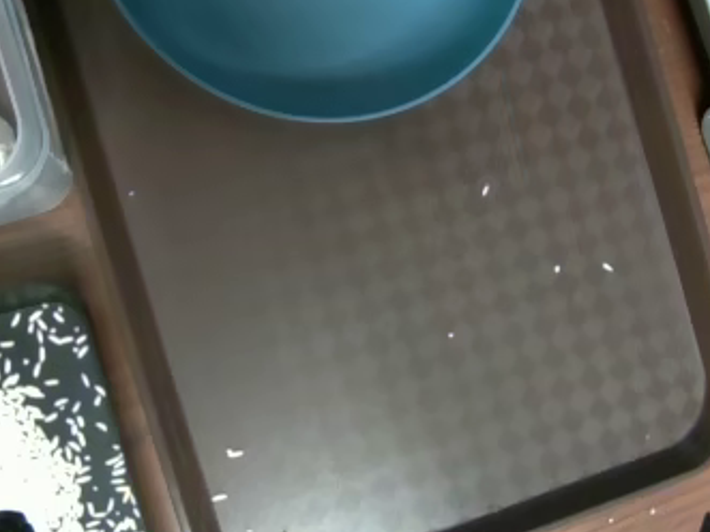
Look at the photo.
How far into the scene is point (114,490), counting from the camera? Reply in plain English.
The estimated depth of point (114,490) from the camera is 32.6 cm.
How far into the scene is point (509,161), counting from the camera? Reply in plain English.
The estimated depth of point (509,161) from the camera is 36.8 cm.
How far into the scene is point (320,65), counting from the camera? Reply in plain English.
The estimated depth of point (320,65) from the camera is 35.3 cm.
